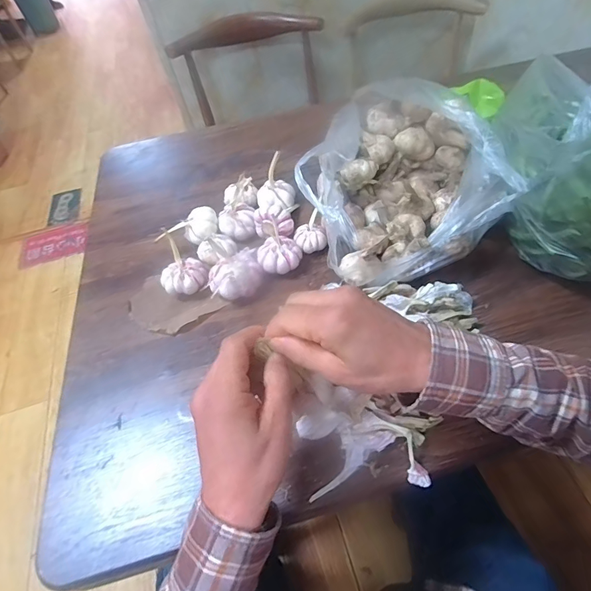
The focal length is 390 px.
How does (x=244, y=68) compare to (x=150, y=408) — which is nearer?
(x=150, y=408)

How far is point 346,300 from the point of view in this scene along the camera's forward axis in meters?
0.264

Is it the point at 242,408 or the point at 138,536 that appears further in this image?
the point at 138,536

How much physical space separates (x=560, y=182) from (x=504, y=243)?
0.581 ft

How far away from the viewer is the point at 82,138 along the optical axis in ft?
8.041

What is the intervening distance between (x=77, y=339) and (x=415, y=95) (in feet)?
1.723

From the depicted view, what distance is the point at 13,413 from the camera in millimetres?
1307

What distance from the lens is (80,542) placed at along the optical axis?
37.3cm

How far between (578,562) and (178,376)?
3.450ft

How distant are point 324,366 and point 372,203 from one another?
1.040ft

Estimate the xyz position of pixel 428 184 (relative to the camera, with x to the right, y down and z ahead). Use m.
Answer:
(0.194, -0.161, 0.543)

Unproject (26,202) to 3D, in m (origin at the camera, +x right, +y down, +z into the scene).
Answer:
(-1.394, -0.494, 2.149)

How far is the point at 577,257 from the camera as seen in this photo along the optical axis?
386mm

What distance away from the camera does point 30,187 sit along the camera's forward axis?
7.323 feet

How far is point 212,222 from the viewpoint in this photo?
21.83 inches

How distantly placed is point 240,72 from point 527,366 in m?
1.342

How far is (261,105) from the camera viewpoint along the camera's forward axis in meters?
1.364

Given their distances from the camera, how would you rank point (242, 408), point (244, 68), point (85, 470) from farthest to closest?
point (244, 68) > point (85, 470) > point (242, 408)

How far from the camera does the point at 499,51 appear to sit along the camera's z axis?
131.4 cm

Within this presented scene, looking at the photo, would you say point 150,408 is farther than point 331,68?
No

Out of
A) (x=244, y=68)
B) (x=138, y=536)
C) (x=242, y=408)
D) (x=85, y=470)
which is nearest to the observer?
(x=242, y=408)

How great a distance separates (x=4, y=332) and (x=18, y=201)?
3.268ft

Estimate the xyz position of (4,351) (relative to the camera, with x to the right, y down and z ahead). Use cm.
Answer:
(-100.4, 19.2, 146.0)
